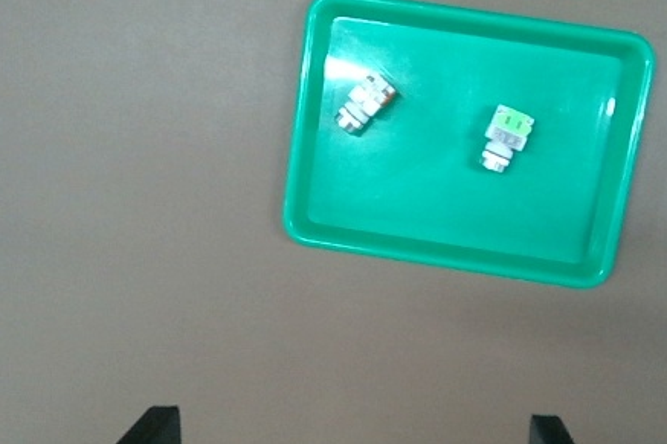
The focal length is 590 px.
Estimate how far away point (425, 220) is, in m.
0.620
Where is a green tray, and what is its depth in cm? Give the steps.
Position in the image: (403, 188)
Edges: (297, 114), (632, 164)
Size in the image = √((632 − 297)² + (164 − 114)²) = 339 px
True size ≈ 33.4 cm
Depth = focal length × true size / size in the image = 590 × 33.4 / 339 = 58.1 cm
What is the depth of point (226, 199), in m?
0.627
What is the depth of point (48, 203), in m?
0.637
